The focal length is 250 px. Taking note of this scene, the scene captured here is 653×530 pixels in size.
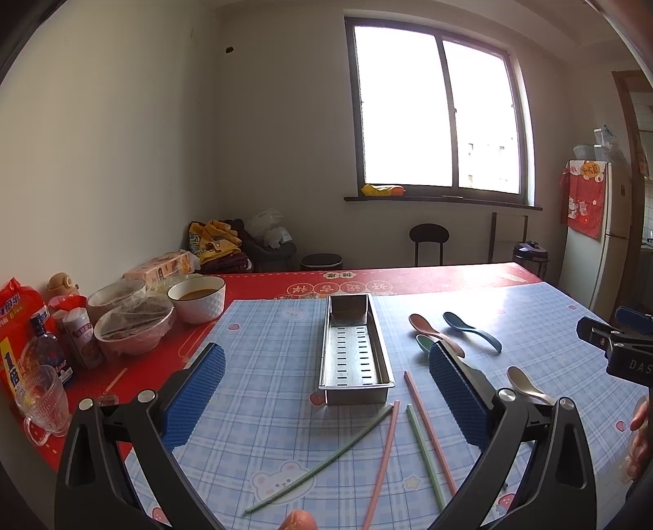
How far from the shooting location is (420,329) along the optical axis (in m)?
0.447

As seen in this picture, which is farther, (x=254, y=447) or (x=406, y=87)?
(x=406, y=87)

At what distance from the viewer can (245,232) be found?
4.110 feet

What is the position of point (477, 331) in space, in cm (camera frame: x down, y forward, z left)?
(11.3, 40.2, -28.7)

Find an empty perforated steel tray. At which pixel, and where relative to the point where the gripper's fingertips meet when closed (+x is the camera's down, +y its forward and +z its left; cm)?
[353, 355], offset (10.8, 27.9, -5.0)

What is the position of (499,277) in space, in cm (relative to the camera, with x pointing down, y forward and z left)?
(1.8, 67.8, -57.0)

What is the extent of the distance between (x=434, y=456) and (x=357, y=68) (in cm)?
181.5

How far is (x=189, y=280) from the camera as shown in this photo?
23.31 inches

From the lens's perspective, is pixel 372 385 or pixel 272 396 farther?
pixel 272 396

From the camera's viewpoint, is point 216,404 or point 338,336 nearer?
point 216,404

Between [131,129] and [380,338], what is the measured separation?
103.3 cm

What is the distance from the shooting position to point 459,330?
0.432 metres

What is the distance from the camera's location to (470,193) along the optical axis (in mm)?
1497

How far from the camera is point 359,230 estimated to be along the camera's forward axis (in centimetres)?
148.3

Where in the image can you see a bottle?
[51,351]

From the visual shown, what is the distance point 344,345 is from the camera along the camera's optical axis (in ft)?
1.435

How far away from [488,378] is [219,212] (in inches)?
60.18

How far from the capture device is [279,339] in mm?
466

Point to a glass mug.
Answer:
(41, 404)

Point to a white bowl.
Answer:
(198, 298)

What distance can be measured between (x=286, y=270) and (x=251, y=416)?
4.060 feet
